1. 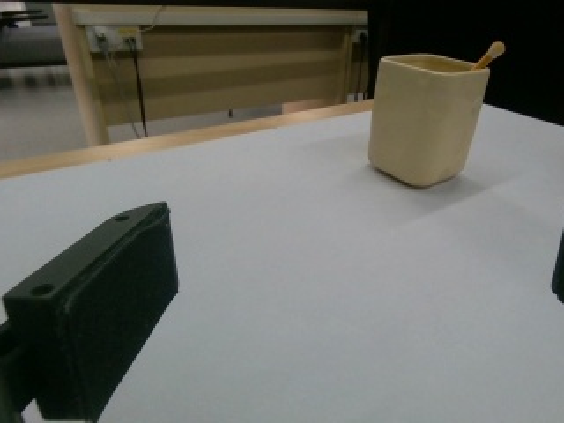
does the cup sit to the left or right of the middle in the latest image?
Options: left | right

right

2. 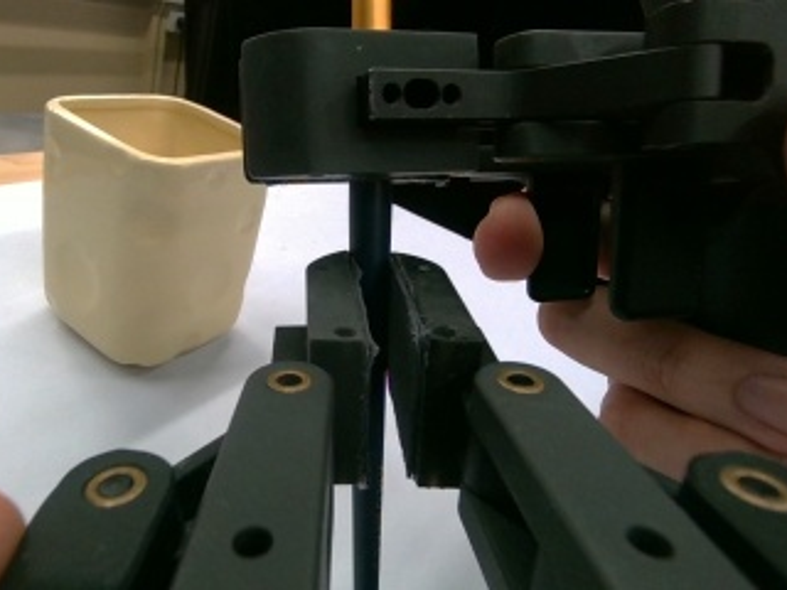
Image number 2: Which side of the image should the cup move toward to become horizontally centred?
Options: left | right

right

